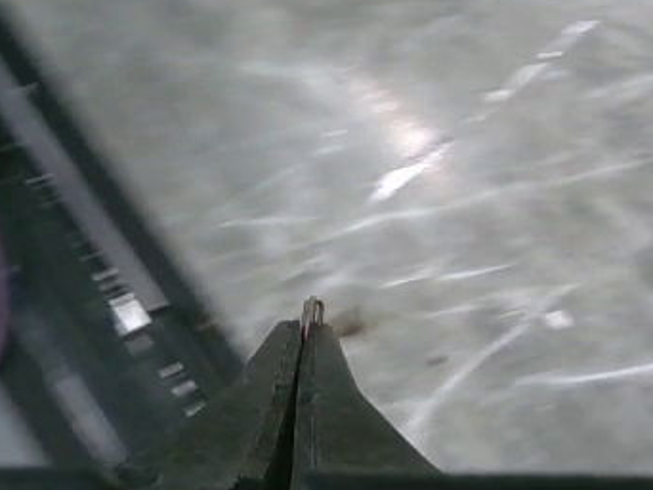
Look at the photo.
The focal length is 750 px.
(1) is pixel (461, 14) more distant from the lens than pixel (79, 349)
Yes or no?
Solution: No
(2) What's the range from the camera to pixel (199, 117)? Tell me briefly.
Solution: Along the camera's viewing axis, pixel (199, 117) is 35.8 centimetres out.
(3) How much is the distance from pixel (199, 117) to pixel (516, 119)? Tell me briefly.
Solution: The segment joining pixel (199, 117) and pixel (516, 119) has a length of 15.0 centimetres.
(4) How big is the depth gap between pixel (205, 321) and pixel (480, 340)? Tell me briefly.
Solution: The front-to-back separation from pixel (480, 340) back to pixel (205, 321) is 6.3 centimetres.
